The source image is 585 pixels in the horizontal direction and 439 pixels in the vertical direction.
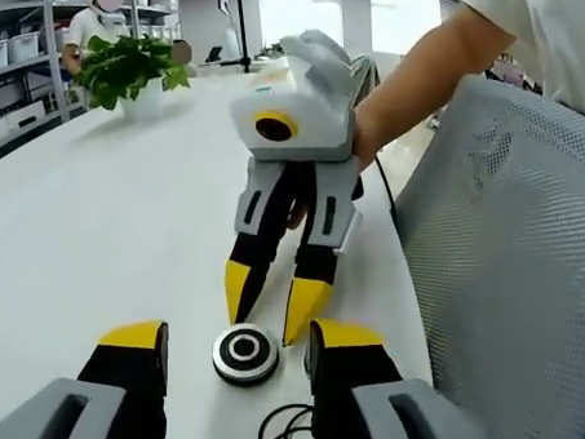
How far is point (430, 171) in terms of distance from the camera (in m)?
0.272

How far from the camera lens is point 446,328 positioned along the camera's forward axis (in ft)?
0.641

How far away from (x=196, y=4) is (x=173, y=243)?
539.6 cm

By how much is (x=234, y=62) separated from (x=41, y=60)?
5.153 ft

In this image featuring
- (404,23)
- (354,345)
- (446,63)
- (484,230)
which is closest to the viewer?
(354,345)

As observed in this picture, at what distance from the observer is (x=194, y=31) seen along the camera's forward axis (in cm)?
391.8

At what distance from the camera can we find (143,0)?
2.257 m

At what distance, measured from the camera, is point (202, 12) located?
3719 mm

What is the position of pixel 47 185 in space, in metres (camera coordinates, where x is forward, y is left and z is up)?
(0.375, 0.476, 0.058)

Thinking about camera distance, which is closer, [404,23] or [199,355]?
[199,355]

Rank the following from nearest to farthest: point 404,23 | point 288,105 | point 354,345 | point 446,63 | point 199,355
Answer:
point 354,345, point 288,105, point 199,355, point 446,63, point 404,23

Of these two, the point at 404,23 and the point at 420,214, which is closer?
the point at 420,214

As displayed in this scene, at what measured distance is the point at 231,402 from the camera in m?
0.142

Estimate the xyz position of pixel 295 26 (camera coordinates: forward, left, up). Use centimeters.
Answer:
(407.3, -16.9, 345.5)

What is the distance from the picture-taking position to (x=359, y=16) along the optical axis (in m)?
3.917

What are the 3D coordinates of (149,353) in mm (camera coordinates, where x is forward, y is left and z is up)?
(78, 48, -48)

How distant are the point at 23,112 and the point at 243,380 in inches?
100.86

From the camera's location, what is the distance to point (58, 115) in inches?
61.84

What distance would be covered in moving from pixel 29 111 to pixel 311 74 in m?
2.560

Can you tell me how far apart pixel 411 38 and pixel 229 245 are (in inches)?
217.47

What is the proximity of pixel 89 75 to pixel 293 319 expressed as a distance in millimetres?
780

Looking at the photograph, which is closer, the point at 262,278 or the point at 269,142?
the point at 269,142

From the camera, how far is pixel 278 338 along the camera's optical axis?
0.604 ft
